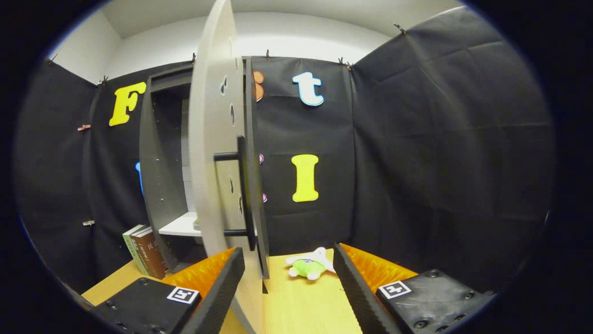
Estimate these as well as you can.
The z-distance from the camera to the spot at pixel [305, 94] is 103.1cm.
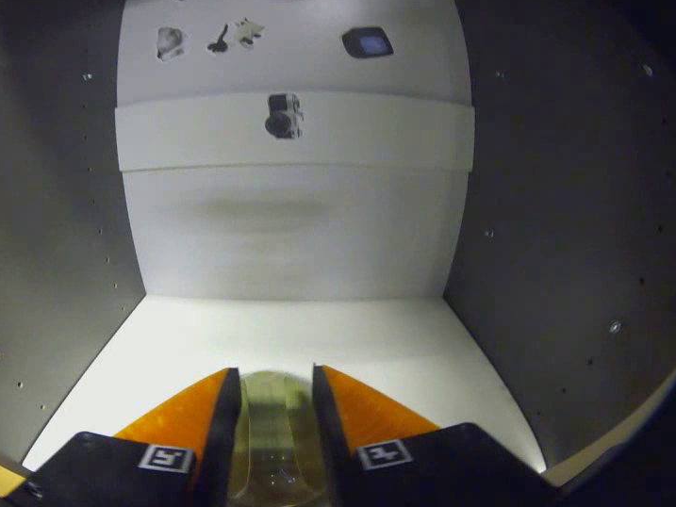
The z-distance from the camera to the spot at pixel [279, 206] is 27.4cm.
